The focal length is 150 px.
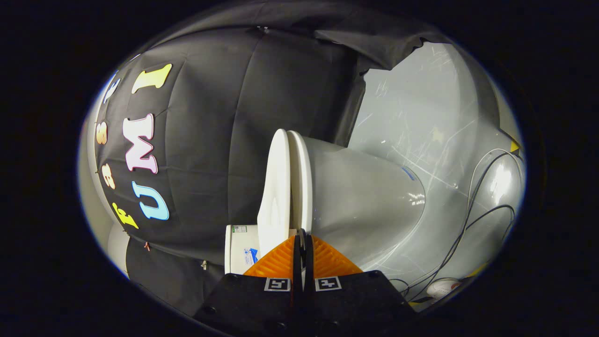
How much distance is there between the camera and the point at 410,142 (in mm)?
368

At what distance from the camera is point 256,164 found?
70.4 cm

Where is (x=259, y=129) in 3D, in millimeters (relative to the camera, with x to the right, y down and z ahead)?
(-195, -226, 629)

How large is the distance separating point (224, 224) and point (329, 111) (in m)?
0.94

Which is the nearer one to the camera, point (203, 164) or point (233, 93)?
point (233, 93)

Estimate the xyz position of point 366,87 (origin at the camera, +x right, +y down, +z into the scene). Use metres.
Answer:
(0.289, -0.463, 0.560)

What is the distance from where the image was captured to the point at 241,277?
63 millimetres

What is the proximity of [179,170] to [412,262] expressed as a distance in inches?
39.98

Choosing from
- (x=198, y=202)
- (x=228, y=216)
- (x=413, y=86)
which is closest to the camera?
(x=413, y=86)

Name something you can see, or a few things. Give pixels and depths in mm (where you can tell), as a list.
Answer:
- bowl [370,201]
- shiny grey floor [421,117]: 317 mm
- white tank [240,248]: 369 mm
- black cloth wall [219,140]: 598 mm
- seat [303,178]

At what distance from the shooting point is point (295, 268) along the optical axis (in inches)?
3.24

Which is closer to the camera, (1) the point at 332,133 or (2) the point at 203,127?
(2) the point at 203,127

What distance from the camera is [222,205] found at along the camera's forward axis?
29.54 inches

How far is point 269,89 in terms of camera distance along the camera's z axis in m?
0.55

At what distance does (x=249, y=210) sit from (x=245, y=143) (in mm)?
431

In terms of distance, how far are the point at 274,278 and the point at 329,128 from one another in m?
0.74

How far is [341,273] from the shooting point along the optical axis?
75 millimetres

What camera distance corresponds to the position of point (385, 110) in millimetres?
467
